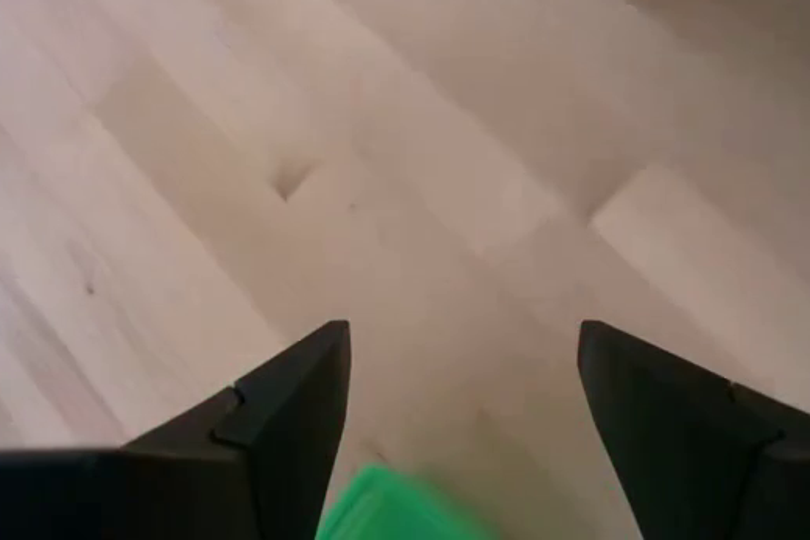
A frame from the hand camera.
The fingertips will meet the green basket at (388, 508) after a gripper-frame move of 2.6cm to the left, 12.7cm down and 7.4cm forward.
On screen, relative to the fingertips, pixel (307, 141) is higher.
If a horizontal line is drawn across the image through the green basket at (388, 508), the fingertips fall above it.
